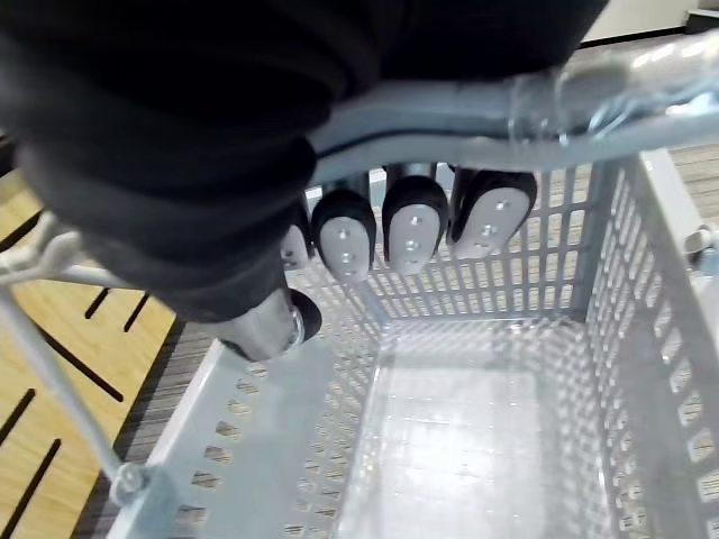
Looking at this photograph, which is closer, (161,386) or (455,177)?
(455,177)

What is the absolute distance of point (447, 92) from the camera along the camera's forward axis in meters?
0.061

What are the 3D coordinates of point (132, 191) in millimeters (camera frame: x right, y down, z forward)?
(-32, -13, 50)

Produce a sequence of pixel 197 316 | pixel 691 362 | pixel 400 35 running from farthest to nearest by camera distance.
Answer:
pixel 691 362, pixel 197 316, pixel 400 35

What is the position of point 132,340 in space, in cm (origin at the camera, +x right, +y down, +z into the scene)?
(-54.4, 14.4, 84.1)

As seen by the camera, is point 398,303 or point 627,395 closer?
point 627,395

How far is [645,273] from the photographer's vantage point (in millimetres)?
151

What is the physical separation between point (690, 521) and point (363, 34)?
0.178m

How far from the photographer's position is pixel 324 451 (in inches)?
11.13

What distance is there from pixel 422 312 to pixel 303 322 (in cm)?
27.3

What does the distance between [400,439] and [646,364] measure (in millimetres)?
219

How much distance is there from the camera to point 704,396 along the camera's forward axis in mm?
102

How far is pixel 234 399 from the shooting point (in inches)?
7.91

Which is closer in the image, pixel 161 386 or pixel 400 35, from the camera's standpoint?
pixel 400 35

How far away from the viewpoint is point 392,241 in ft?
0.321

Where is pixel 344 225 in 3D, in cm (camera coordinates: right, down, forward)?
(-0.2, -1.5, 8.8)

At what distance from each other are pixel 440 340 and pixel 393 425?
0.097 m

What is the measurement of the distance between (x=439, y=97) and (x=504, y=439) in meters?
0.307

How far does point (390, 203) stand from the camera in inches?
3.56

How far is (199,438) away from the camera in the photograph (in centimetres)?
17.8

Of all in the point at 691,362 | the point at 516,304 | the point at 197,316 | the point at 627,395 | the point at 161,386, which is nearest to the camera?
the point at 197,316

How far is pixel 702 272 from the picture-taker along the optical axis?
10.9cm

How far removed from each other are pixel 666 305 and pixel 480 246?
89 millimetres
